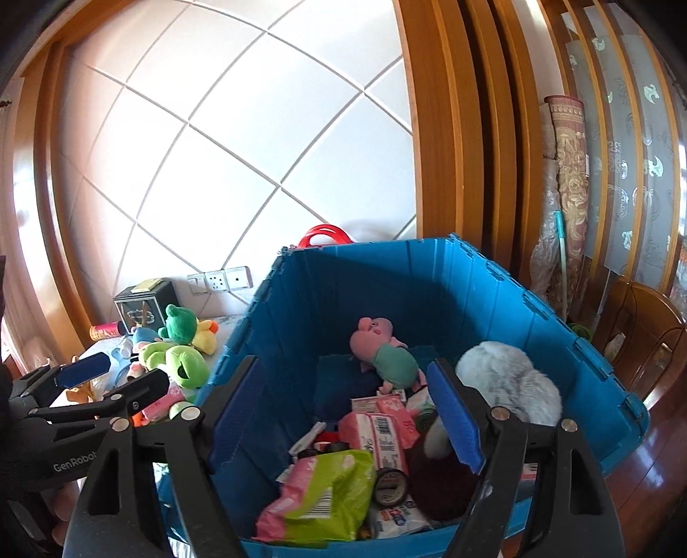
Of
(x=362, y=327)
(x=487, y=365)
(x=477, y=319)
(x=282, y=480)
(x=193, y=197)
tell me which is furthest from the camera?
(x=193, y=197)

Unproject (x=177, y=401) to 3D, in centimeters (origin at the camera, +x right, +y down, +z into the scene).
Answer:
(-37.8, 25.3, 47.8)

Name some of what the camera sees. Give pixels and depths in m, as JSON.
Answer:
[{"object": "blue bin", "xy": [472, 283], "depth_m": 0.464}]

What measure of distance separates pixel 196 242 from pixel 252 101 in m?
0.530

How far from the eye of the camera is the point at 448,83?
0.573 metres

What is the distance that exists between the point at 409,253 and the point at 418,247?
0.027m

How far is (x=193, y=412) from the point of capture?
71 mm

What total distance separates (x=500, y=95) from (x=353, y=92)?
0.487 meters

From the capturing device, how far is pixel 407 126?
0.737 metres

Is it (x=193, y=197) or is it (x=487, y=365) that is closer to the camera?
(x=487, y=365)

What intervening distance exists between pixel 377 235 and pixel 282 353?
606mm

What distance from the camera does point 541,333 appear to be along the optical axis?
26.5 centimetres

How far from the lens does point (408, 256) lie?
1.966ft

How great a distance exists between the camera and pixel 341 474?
0.739 ft

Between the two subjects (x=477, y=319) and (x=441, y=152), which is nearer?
(x=477, y=319)

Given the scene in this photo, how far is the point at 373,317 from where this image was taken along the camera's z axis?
2.153 ft

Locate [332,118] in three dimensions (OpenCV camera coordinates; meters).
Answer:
(-0.035, -0.548, 0.711)

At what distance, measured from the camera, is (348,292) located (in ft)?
2.074
